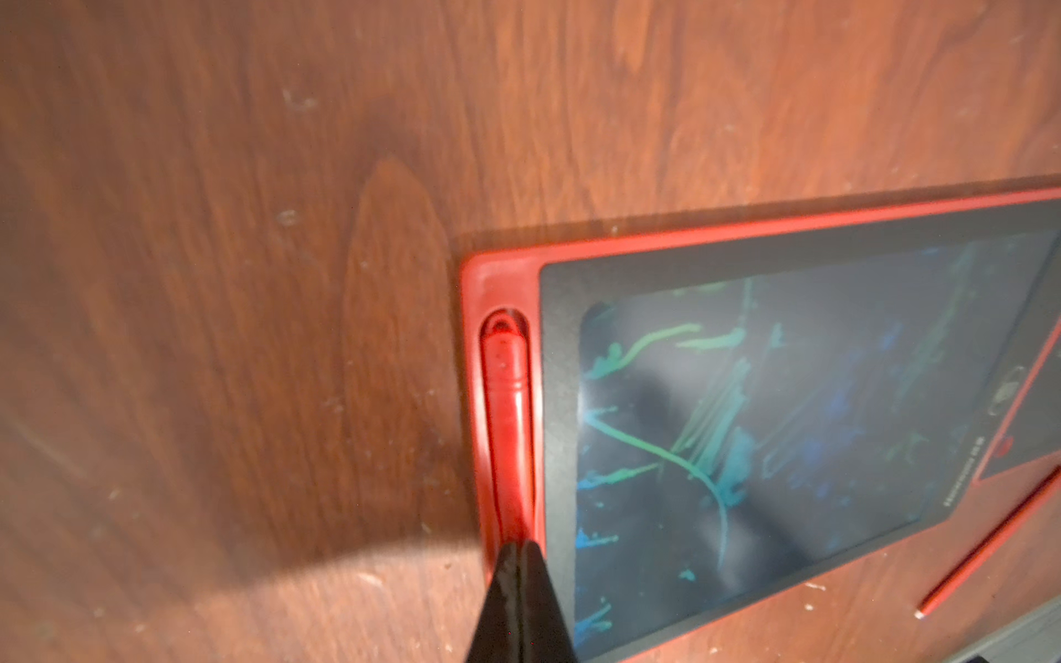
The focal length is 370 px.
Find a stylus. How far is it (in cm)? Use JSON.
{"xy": [506, 371], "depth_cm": 7.5}
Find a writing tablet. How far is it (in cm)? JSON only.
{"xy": [771, 371], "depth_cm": 10.1}
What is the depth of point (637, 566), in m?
0.113
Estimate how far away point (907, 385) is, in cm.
12.4
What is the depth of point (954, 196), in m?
0.100
